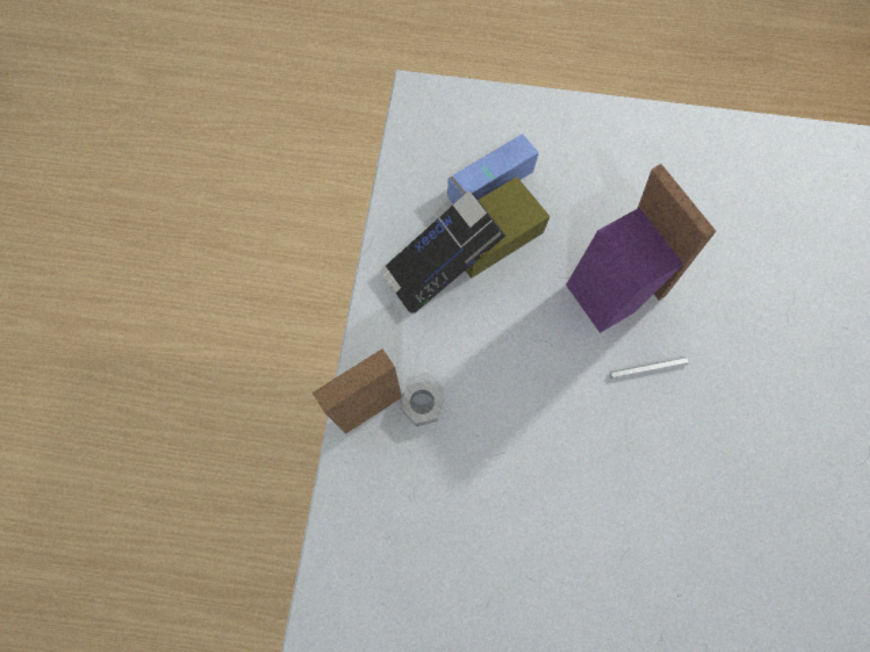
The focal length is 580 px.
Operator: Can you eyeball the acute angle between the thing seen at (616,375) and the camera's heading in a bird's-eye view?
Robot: 77 degrees
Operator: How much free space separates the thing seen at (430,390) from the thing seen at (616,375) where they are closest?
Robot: 14.4 centimeters
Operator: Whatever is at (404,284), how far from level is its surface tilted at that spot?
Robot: 27 degrees
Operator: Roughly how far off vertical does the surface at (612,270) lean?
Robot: 0 degrees
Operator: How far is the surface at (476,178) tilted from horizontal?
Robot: 1 degree
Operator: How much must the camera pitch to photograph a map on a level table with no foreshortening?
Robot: 18 degrees
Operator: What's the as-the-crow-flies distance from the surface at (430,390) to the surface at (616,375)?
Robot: 15.9 centimeters
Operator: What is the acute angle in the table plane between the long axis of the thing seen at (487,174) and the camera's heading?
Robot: 54 degrees
